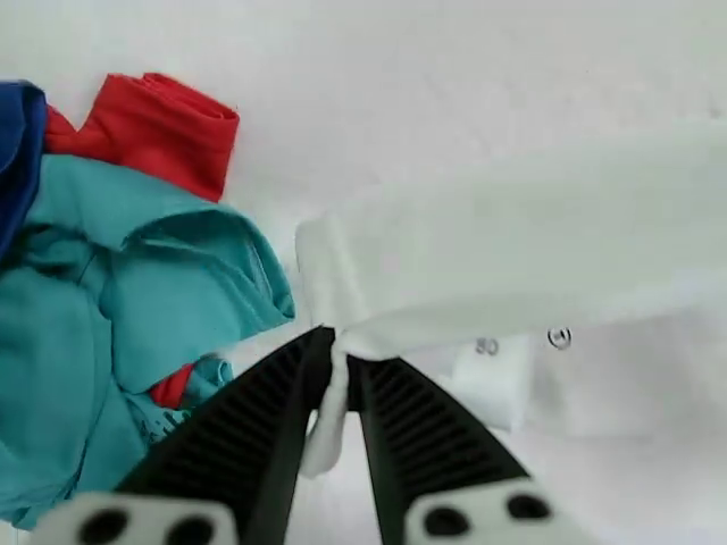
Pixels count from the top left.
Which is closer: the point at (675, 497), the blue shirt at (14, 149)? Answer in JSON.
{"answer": "blue shirt at (14, 149)"}

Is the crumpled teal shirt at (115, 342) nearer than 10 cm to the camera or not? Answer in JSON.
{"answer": false}

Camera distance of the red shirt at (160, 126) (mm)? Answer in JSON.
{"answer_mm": 227}

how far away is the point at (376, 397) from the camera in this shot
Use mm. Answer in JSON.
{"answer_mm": 107}

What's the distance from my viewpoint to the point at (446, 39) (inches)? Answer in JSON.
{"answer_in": 8.9}

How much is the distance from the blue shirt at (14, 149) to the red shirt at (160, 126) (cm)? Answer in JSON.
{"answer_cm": 6.0}

